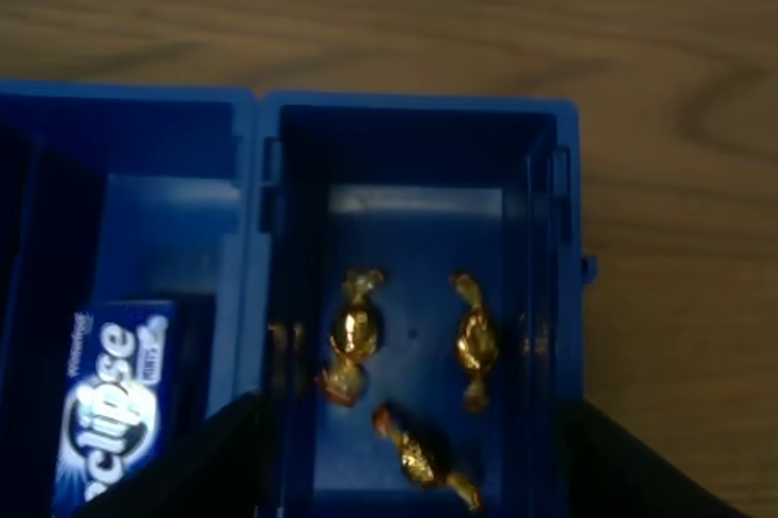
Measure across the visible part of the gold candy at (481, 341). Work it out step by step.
True span ≈ 1.7 cm
Edges: (457, 343), (497, 340)
Span in the image = √((497 − 457)² + (343 − 340)²) = 40 px
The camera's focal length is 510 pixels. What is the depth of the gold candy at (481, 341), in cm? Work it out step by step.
Distance from the camera = focal length × true span ÷ span in the image = 510 × 1.7 ÷ 40 = 21.7 cm
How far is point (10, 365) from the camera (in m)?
0.178
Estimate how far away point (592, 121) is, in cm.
24.8
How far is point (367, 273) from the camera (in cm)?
22.4
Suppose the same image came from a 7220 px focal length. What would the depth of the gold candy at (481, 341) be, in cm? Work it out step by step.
Distance from the camera = focal length × true span ÷ span in the image = 7220 × 1.7 ÷ 40 = 306.9 cm
